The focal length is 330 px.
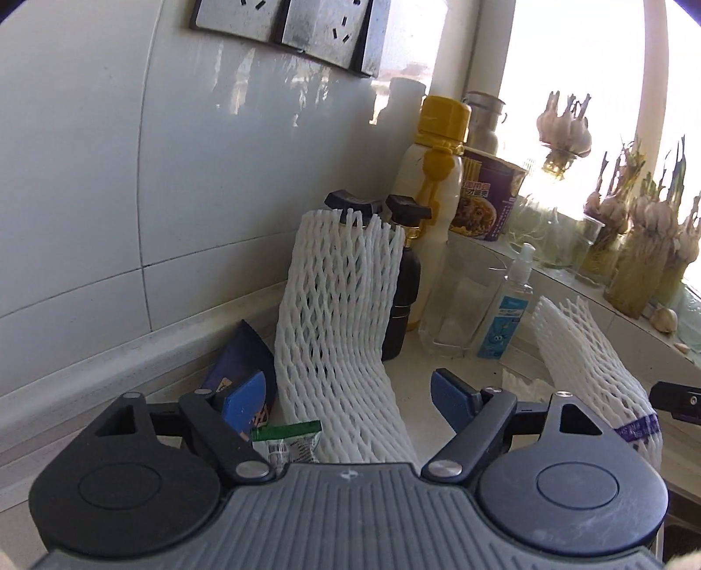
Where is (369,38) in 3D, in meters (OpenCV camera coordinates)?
(0.011, -0.195, 0.193)

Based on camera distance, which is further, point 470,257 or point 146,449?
point 470,257

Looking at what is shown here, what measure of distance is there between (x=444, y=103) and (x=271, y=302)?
0.22 meters

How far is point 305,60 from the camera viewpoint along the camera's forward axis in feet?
0.57

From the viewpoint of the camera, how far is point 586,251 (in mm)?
273

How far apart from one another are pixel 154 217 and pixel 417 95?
289mm

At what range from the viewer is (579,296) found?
0.25 m

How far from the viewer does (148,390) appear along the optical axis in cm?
16.5

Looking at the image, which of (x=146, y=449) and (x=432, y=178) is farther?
(x=432, y=178)

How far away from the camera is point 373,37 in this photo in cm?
19.8

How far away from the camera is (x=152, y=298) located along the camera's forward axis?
0.528 ft

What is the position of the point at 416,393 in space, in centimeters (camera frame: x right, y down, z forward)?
(5.2, 9.4, 25.4)

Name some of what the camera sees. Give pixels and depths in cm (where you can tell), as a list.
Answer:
- small green sachet [289, 441]: 17.0 cm
- white foam net sleeve [338, 316]
- blue snack wrapper [239, 364]: 20.1 cm
- small sanitizer bottle [506, 316]: 27.0 cm
- yellow-capped bottle [437, 209]: 25.3 cm
- empty glass [460, 303]

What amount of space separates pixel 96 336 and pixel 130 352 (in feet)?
0.08

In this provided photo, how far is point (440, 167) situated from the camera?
23.9 cm

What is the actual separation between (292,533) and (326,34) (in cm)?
25.2

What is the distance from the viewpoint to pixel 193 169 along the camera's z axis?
6.01 inches

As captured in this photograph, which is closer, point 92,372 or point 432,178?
point 92,372
